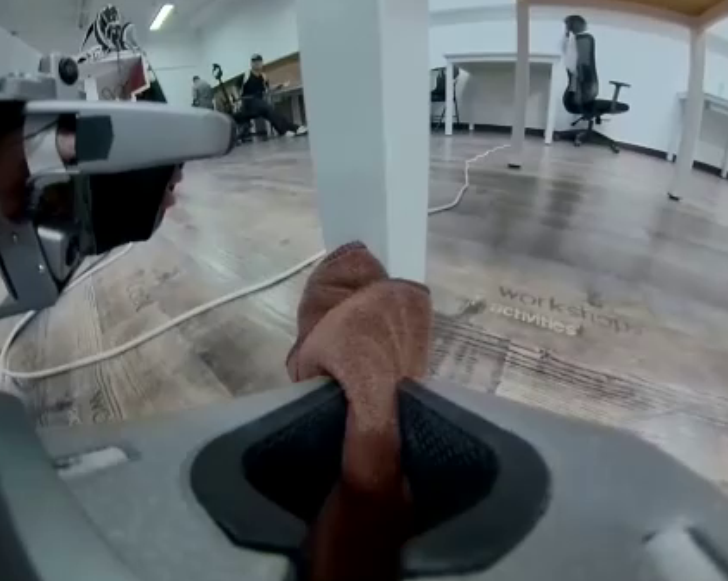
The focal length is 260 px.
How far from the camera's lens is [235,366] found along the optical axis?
0.25 metres

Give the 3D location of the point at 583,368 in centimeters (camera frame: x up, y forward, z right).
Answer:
(-8.3, 20.6, 21.1)

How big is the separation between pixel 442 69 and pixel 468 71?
0.31 meters

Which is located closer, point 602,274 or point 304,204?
point 602,274

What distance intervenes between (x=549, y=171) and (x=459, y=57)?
1642mm

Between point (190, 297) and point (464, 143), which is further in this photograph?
point (464, 143)

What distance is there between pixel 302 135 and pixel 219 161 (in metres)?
1.95

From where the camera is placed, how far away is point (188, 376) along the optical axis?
9.52 inches

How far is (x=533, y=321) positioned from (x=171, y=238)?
717 millimetres

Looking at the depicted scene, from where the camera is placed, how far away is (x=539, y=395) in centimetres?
19.7

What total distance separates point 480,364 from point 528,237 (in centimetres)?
31.4

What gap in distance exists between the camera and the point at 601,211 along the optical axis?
1.649 feet

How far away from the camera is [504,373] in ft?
0.73

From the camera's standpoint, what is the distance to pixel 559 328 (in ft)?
0.82

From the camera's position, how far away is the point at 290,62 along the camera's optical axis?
331.7cm

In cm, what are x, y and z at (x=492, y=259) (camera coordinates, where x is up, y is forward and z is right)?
(4.4, 37.0, 19.7)

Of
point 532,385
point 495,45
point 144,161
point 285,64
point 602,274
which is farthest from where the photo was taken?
point 285,64

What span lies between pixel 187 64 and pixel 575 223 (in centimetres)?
759.7

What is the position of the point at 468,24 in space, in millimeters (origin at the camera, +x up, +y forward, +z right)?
(2939, 1868, 1167)

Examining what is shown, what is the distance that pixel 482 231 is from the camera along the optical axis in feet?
1.47

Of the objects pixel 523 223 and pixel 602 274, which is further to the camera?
pixel 523 223

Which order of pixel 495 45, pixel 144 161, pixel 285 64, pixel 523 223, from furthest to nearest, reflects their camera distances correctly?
pixel 285 64, pixel 495 45, pixel 523 223, pixel 144 161

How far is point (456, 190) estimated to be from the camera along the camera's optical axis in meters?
0.67
